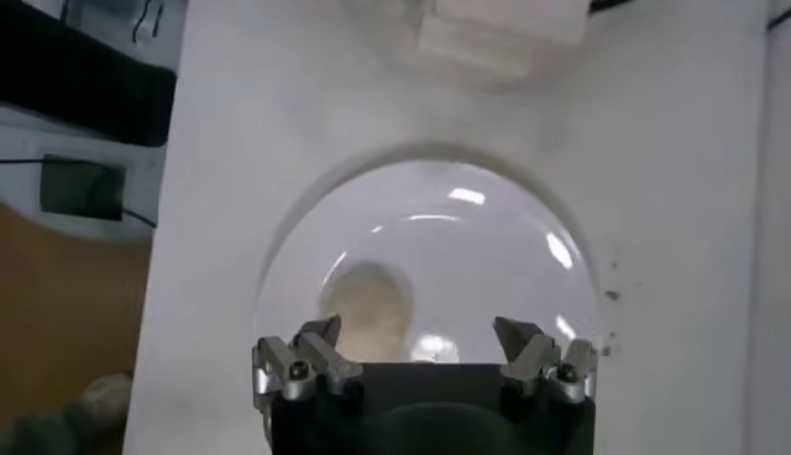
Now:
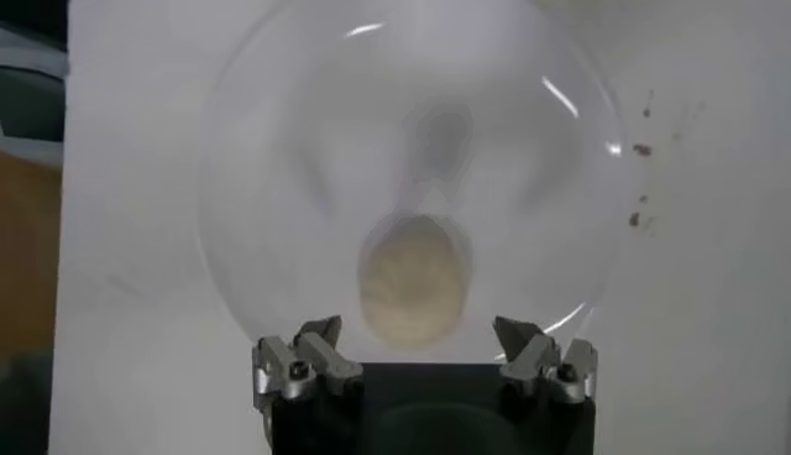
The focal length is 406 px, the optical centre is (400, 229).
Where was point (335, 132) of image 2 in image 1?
[367, 279]
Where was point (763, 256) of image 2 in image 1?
[711, 384]
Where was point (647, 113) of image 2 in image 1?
[615, 265]
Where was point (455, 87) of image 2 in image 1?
[464, 245]
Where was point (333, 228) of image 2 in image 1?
[361, 356]
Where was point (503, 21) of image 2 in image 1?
[503, 201]
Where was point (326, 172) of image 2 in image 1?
[359, 310]
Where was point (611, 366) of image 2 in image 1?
out of view
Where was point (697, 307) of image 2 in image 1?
[659, 426]
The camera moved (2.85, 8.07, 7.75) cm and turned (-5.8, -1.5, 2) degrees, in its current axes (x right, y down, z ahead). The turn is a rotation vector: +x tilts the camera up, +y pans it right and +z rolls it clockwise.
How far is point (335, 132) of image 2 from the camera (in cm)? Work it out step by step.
In image 1: (367, 279)
Lens distortion: small
Without the rotation = (367, 279) rotated by (5.8, 1.5, -2) degrees = (379, 239)
Parallax in y = 239 − 132 = 107 px
Pixels from centre = 239 − 229 = 10 px
Depth = (focal length × move down − pixels from centre × move ahead) / parallax = (406 × 8.07 − 10 × 7.75) / 107 = (3276.42 − 77.5) / 107 = 3198.92 / 107 = 29.9 cm
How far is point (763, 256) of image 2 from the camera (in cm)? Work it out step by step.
In image 1: (711, 384)
Lens distortion: small
Without the rotation = (711, 384) rotated by (5.8, 1.5, -2) degrees = (722, 330)
Parallax in y = 330 − 256 = 74 px
Pixels from centre = 330 − 229 = 101 px
Depth = (focal length × move down − pixels from centre × move ahead) / parallax = (406 × 8.07 − 101 × 7.75) / 74 = (3276.42 − 782.75) / 74 = 2493.67 / 74 = 33.7 cm
